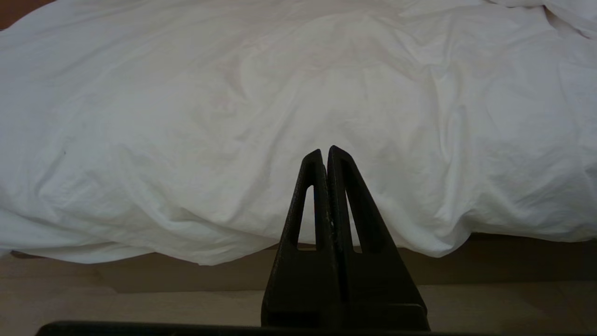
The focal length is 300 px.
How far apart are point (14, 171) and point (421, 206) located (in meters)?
0.60

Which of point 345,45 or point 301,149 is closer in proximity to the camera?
point 301,149

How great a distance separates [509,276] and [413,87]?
654 millimetres

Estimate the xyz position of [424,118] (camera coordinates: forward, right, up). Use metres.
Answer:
(0.410, 0.169, 0.071)

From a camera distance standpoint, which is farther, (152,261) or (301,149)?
(152,261)

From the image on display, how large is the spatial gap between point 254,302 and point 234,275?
0.327 feet

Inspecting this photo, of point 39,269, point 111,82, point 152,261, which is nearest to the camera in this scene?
point 111,82

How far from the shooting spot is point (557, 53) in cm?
42.9

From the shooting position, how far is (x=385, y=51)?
50.4 centimetres

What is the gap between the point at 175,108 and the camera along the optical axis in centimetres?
45.2

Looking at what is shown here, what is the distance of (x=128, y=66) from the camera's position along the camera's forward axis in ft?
1.83

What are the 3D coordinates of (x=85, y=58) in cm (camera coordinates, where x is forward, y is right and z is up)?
(60.8, -43.5, 22.9)

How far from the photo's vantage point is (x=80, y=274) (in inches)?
38.13

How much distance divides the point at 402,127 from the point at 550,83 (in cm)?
20.7

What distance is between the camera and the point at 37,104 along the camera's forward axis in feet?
1.65

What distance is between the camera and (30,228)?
1.750 feet

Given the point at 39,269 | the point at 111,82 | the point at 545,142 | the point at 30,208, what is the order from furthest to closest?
1. the point at 39,269
2. the point at 111,82
3. the point at 30,208
4. the point at 545,142

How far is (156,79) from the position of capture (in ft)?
1.65

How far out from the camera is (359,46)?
519 mm

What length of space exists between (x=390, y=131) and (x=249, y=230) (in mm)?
237

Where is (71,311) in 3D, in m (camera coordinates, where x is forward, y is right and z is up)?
(0.877, -0.669, -0.412)

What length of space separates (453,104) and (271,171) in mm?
268

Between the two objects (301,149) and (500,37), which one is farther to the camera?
(500,37)
